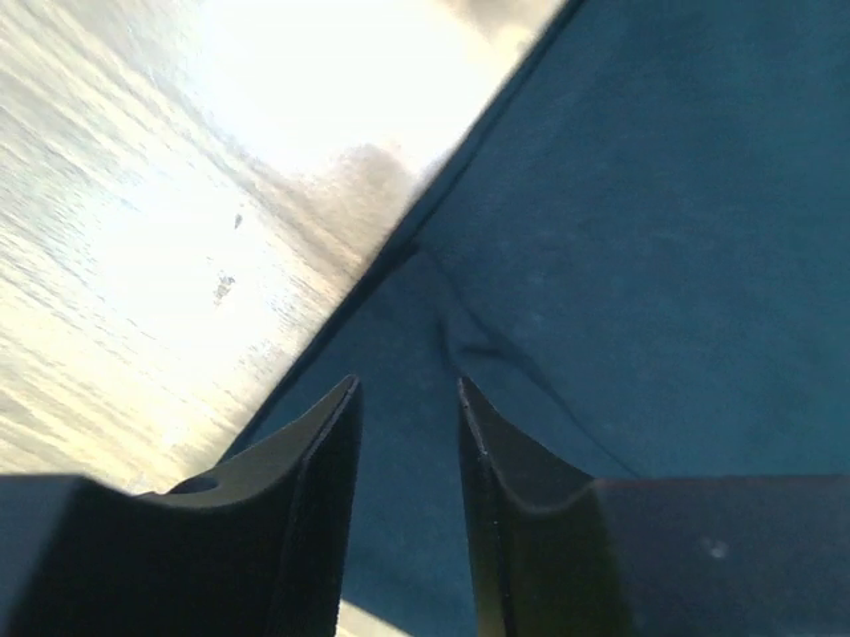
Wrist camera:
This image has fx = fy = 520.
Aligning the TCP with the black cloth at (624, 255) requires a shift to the right.
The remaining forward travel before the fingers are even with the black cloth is 66mm.
